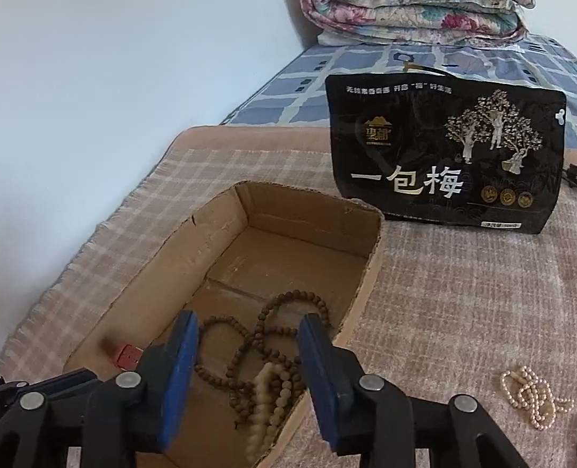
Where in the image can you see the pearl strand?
(533,398)

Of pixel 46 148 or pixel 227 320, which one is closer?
pixel 227 320

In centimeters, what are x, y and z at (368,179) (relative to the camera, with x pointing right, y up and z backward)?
(7.8, 5.2, -31.0)

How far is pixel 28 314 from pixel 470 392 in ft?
1.718

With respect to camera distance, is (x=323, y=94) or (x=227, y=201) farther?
(x=323, y=94)

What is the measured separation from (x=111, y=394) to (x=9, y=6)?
48.5 cm

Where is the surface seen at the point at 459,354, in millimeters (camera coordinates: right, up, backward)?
(136, -92, -219)

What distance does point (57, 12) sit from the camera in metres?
0.295

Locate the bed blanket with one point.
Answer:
(479, 289)

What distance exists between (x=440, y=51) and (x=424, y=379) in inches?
34.45

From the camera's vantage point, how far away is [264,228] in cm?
35.5

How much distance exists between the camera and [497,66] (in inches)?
25.31

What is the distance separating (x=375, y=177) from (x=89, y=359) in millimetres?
307

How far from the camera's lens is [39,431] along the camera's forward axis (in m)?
0.049

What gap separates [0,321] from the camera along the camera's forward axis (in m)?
0.305

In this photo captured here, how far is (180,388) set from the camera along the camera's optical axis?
0.277ft

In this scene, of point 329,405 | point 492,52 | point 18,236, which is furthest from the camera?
point 492,52

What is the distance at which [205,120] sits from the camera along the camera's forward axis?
2.074 ft

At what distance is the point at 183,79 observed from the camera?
1.824 feet
